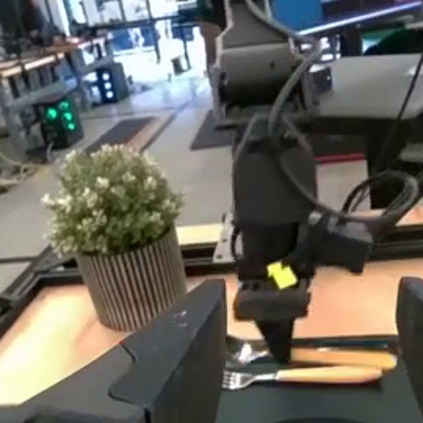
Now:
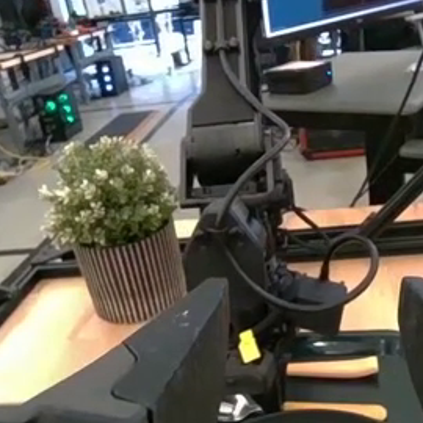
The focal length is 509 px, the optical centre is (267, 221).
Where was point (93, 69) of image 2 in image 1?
[93, 77]
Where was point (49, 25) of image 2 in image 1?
[49, 34]
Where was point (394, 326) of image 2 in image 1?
[393, 329]
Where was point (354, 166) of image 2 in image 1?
[355, 171]
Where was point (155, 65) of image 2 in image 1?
[155, 71]
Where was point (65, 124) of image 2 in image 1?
[66, 132]
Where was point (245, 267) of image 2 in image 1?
moved
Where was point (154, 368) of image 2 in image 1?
on the gripper
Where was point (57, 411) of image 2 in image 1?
on the gripper
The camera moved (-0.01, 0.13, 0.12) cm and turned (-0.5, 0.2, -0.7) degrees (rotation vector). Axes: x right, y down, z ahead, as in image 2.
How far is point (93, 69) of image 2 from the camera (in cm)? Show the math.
Same point in image 1: (93, 77)
Lens distortion: small
With the camera's turn undone = (93, 77) rotated by (0.5, -0.2, 0.7) degrees = (92, 70)
Parallax in x = 92 − 93 = -1 px, too small to triangulate
Estimated depth ≈ 595.6 cm
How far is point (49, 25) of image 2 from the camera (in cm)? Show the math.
Same point in image 1: (49, 34)
Lens distortion: small
With the camera's turn undone = (49, 34) rotated by (0.5, -0.2, 0.7) degrees = (49, 26)
Parallax in y = 26 − 25 = 1 px, too small to triangulate
Estimated depth ≈ 544.9 cm
